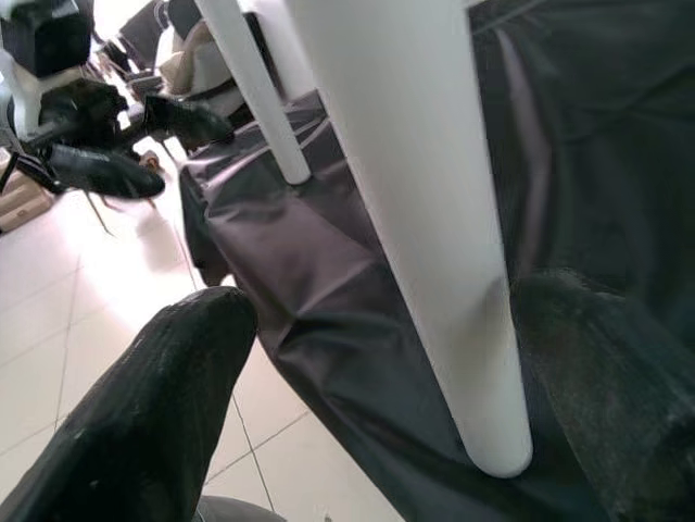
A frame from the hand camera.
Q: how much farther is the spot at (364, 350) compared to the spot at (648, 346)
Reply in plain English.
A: Behind the spot at (648, 346), at a greater camera distance, sits the spot at (364, 350), by 163 millimetres.
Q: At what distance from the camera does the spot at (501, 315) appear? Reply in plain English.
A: The spot at (501, 315) appears at a camera distance of 105 millimetres.
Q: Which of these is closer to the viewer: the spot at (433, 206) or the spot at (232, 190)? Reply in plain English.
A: Comparing the spot at (433, 206) with the spot at (232, 190), the nearer to the camera is the spot at (433, 206).
